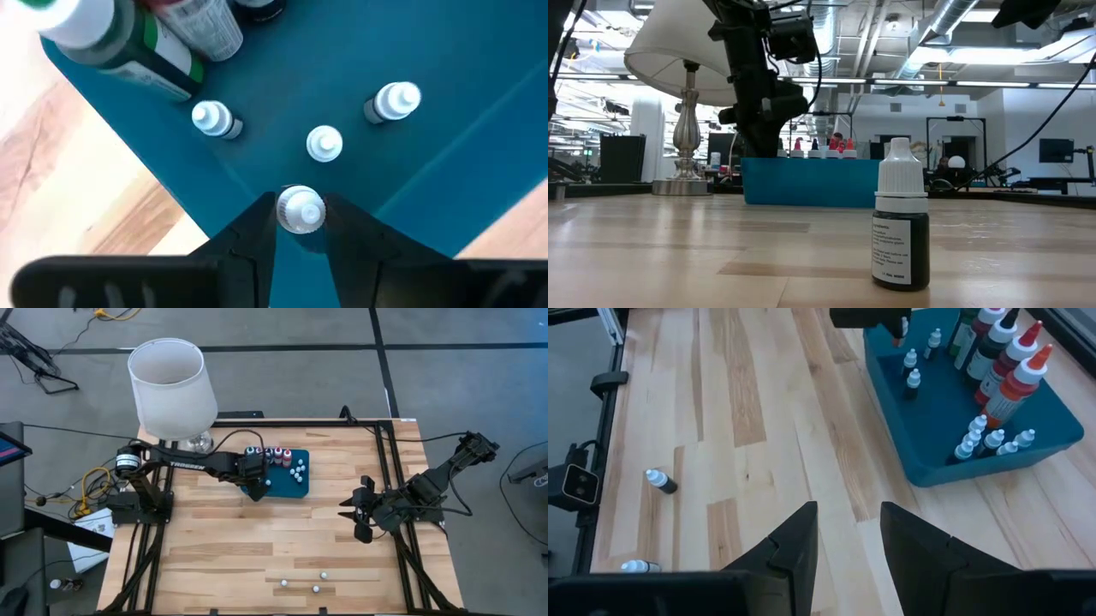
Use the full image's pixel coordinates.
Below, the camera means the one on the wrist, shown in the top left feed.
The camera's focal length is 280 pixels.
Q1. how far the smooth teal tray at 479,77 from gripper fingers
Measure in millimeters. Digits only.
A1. 137

